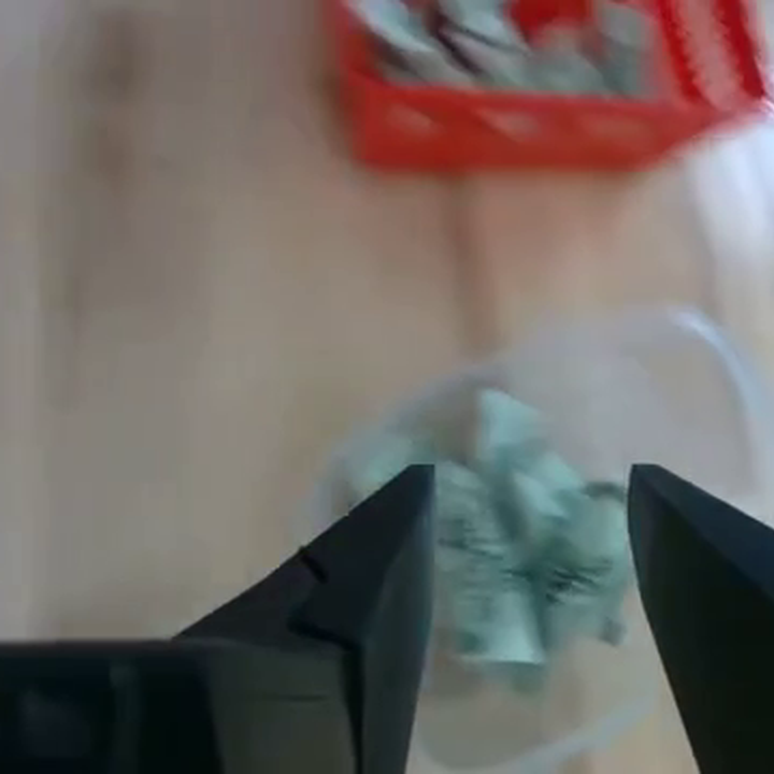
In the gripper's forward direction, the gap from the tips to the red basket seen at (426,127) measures 0.130 m.
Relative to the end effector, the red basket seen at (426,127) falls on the left.
